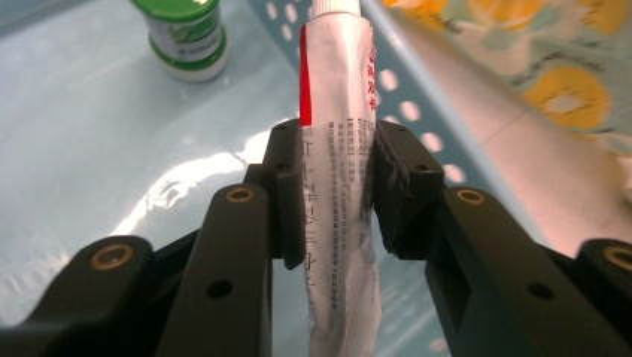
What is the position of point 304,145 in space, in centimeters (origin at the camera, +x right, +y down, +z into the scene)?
(-0.3, -0.9, 8.9)

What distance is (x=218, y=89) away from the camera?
0.604 ft

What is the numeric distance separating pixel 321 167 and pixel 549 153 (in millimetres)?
204

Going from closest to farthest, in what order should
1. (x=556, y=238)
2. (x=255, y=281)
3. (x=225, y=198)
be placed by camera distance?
1. (x=255, y=281)
2. (x=225, y=198)
3. (x=556, y=238)

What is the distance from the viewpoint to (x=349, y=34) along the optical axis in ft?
0.268

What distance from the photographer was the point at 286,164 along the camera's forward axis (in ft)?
0.262

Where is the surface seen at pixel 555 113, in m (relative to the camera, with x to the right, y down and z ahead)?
(0.145, -0.040, 0.195)

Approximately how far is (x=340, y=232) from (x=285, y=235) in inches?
0.73

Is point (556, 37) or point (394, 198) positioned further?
point (556, 37)

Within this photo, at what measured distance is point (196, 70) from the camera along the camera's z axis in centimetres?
17.1

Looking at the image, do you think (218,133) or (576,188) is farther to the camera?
(576,188)

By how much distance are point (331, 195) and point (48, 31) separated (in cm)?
19.2

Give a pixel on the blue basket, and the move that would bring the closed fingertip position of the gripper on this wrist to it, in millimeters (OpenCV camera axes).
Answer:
(91,149), offset (-122, -11, 60)

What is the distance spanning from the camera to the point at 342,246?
9.3cm

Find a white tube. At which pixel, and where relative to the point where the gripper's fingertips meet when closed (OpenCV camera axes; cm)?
(336, 170), offset (0.1, 0.2, -2.1)

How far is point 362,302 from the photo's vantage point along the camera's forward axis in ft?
0.325

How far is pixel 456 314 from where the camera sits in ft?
0.230

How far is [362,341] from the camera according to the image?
0.333 ft

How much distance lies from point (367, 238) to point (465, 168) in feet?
0.165
